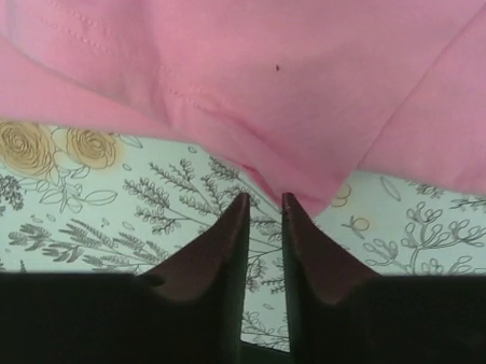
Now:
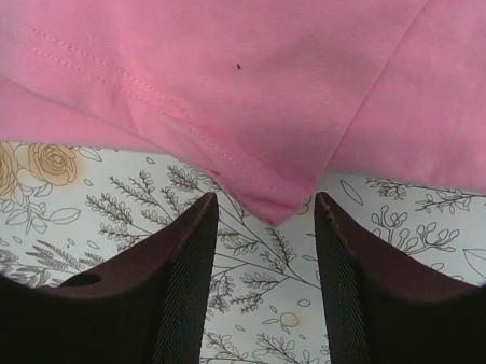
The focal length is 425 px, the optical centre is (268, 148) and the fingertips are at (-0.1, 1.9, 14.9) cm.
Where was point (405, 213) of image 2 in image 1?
[440, 210]
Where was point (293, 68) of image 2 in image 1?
[332, 73]
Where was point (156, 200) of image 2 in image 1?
[195, 187]
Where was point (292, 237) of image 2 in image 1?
[327, 226]
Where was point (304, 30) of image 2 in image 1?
[347, 38]
